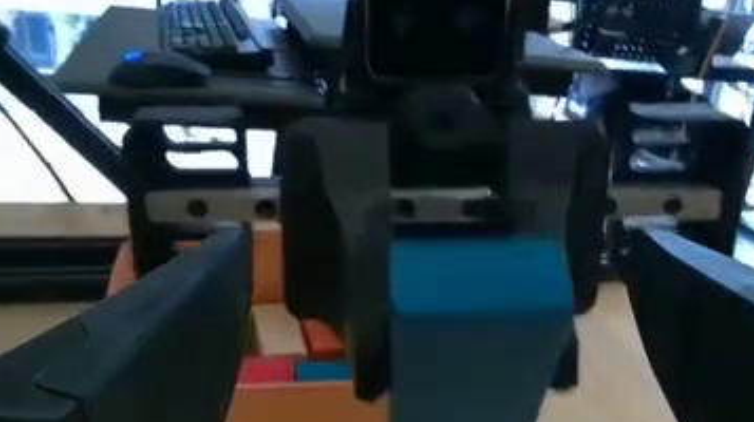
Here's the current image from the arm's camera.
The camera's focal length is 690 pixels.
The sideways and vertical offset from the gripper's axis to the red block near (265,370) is 8.5cm left and 22.9cm down.
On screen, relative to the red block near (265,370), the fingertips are higher.
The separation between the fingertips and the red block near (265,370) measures 35.2cm.
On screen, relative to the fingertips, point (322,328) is lower.
